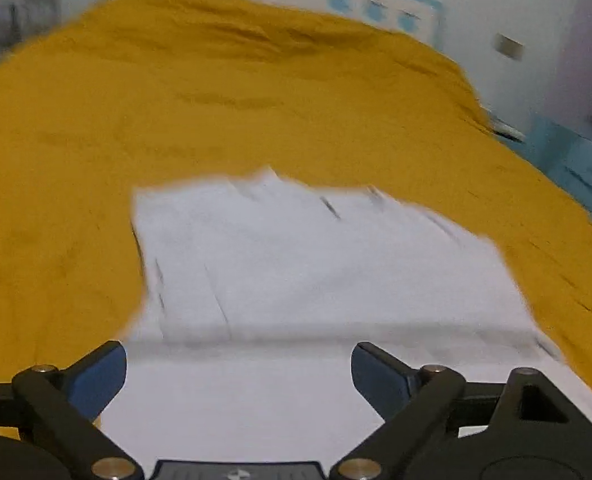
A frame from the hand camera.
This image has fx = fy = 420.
(1) Is the camera more than 80 cm away from the spot at (151, 261)?
A. Yes B. No
Solution: B. No
(2) How far is the spot at (208, 6) from where the picture was taken?
A. 126 cm B. 258 cm C. 525 cm
Solution: A. 126 cm
(3) Please tell me whether the spot at (401, 152) or the spot at (16, 275) is farther from the camera.
A. the spot at (16, 275) B. the spot at (401, 152)
Solution: B. the spot at (401, 152)
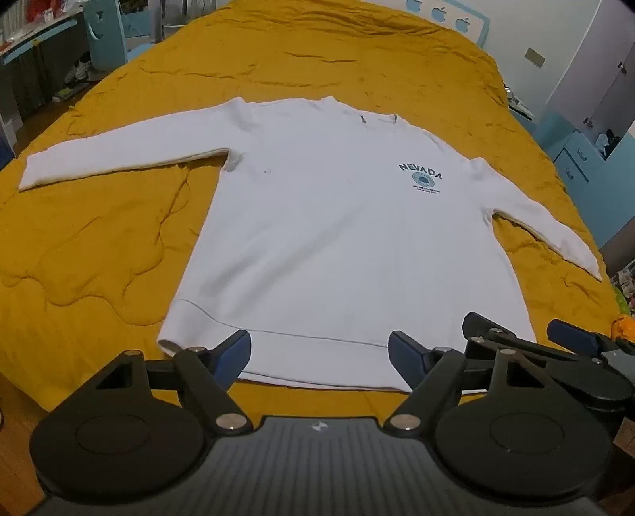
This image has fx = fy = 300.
(4) Is the camera more than 58 cm away from the spot at (406, 246)?
A. Yes B. No
Solution: B. No
(5) How far is the spot at (263, 217) from where the picture was taken?
A. 36 cm B. 16 cm
Solution: A. 36 cm
(6) Please tell me whether the spot at (517, 324) or the spot at (194, 49) is farther from the camera.
A. the spot at (517, 324) B. the spot at (194, 49)
Solution: B. the spot at (194, 49)
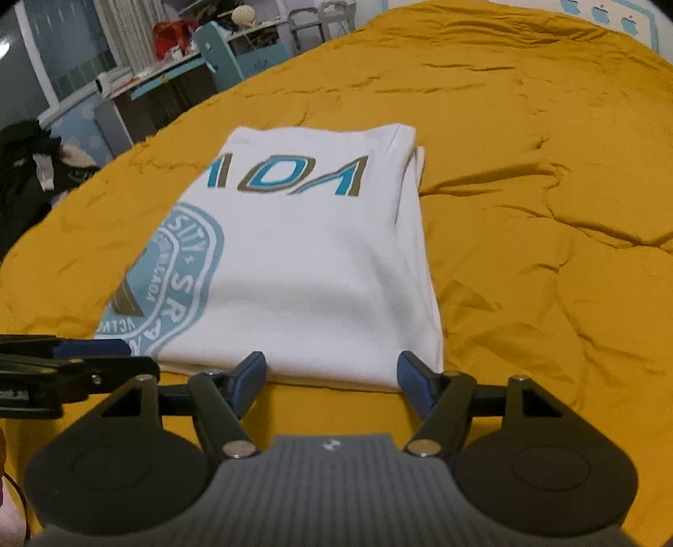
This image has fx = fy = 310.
(7) Is the camera more than 50 cm away from the spot at (289, 147)?
A. Yes B. No
Solution: B. No
(8) How far is the spot at (255, 70) from where the picture was taken?
A. 156 cm B. 87 cm
Solution: A. 156 cm
(9) Please tell me whether the spot at (375, 85) or the spot at (100, 331) is farther from the camera.
A. the spot at (375, 85) B. the spot at (100, 331)
Solution: A. the spot at (375, 85)
